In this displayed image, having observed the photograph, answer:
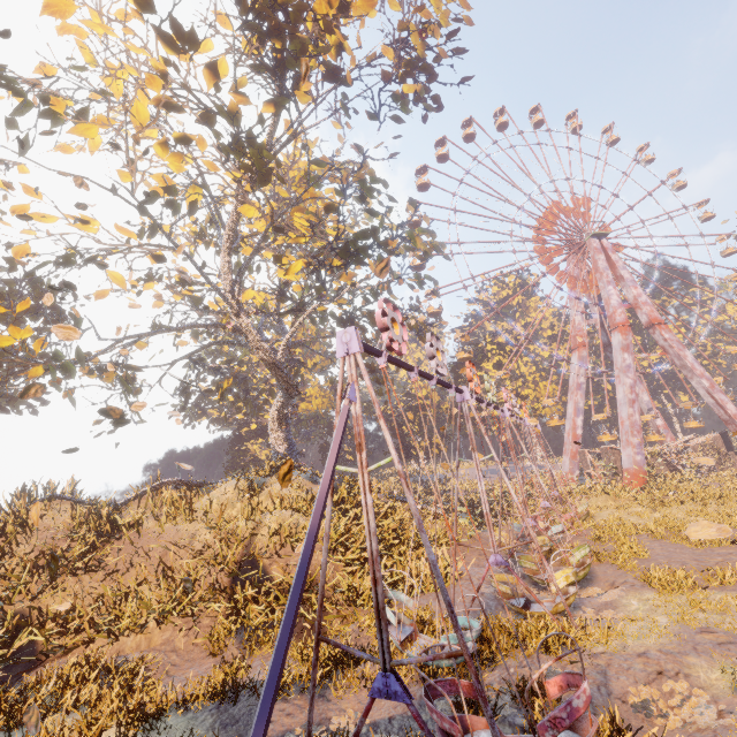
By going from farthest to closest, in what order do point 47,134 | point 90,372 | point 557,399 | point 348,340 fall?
1. point 557,399
2. point 90,372
3. point 47,134
4. point 348,340

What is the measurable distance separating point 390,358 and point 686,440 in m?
49.0

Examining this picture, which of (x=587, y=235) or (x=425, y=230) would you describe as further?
(x=587, y=235)

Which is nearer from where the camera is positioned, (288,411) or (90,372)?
(90,372)

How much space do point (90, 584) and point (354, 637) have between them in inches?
376

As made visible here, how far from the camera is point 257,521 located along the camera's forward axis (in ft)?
46.2

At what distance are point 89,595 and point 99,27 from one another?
62.1ft

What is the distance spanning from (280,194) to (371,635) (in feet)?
67.4

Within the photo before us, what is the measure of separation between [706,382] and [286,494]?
137ft

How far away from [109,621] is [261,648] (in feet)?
15.5

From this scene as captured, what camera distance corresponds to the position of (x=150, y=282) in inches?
909

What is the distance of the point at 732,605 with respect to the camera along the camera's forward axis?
29.5ft

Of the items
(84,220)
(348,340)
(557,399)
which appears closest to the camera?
(348,340)

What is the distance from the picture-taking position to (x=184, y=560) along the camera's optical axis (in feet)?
43.2

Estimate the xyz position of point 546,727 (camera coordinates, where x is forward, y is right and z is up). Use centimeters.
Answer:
(455, 220, -443)

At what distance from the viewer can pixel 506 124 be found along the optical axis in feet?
158

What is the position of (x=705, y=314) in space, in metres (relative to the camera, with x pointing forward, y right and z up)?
(69.25, 63.30, 10.06)

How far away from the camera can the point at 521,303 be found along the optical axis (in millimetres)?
73062

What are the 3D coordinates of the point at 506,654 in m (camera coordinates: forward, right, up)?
(8.04, 3.00, -6.24)

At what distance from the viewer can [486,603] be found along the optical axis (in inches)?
456

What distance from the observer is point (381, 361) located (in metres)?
6.46

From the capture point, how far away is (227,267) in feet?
65.0
